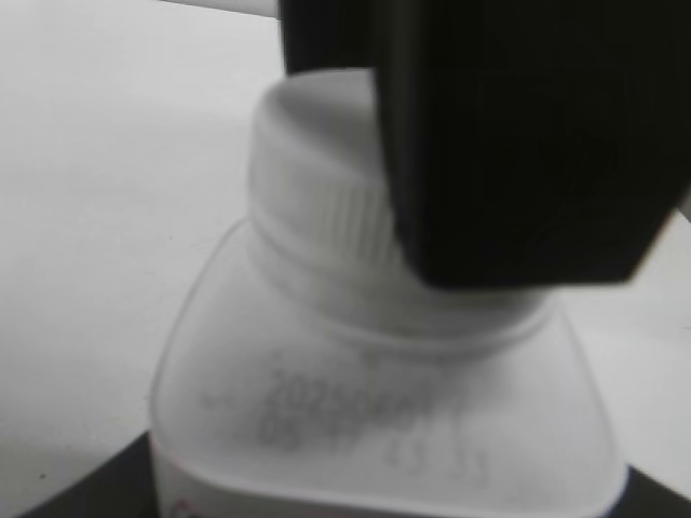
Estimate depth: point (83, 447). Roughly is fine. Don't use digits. sixteen centimetres
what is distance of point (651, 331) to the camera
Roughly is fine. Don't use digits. twenty-four centimetres
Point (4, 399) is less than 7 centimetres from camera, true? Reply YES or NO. NO
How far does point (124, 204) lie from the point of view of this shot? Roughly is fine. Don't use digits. twenty-seven centimetres
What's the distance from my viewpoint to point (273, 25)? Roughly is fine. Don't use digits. fifty-seven centimetres
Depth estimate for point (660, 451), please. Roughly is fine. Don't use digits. nineteen centimetres
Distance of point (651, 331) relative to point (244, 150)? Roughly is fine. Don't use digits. twenty-four centimetres
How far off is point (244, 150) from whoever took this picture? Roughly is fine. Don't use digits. thirty-three centimetres
